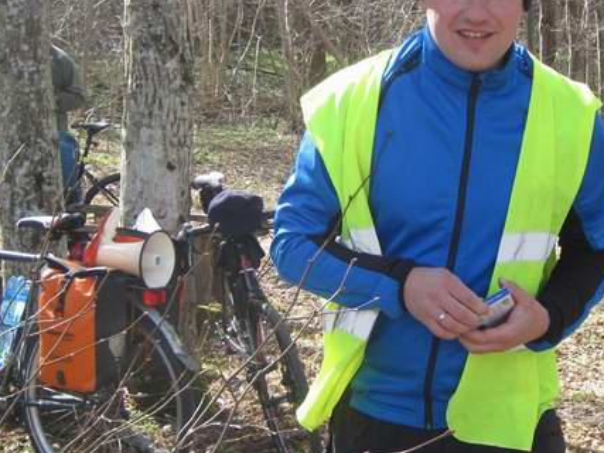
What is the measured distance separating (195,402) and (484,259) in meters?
2.24

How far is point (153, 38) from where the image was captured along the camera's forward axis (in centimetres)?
484

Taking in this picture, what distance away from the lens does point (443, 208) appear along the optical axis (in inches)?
87.3

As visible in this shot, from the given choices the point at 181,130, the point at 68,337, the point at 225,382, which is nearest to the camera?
the point at 225,382

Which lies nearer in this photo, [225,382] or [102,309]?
[225,382]

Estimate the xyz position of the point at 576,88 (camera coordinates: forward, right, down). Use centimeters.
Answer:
(235, 69, -35)

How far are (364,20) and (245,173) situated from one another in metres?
3.84

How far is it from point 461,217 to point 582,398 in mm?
3853

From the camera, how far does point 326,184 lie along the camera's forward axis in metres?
2.32

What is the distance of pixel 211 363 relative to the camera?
15.6 ft

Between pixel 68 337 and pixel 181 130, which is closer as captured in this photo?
pixel 68 337

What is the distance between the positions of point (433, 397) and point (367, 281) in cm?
33

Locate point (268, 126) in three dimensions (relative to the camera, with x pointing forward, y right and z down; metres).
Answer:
(19.96, -0.71, -2.09)

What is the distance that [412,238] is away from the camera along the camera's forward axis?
2.27m

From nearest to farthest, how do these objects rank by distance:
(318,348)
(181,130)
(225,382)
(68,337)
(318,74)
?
(225,382), (68,337), (181,130), (318,348), (318,74)

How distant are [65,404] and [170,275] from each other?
72cm

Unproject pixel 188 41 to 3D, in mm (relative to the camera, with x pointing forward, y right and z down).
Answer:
(4967, -586, -960)

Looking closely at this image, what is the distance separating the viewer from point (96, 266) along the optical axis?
3888 millimetres

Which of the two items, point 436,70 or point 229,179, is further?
point 229,179

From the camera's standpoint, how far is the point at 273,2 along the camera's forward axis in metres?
18.1

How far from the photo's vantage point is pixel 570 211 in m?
2.36

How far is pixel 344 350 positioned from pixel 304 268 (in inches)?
8.7

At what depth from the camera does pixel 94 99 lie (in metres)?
20.8
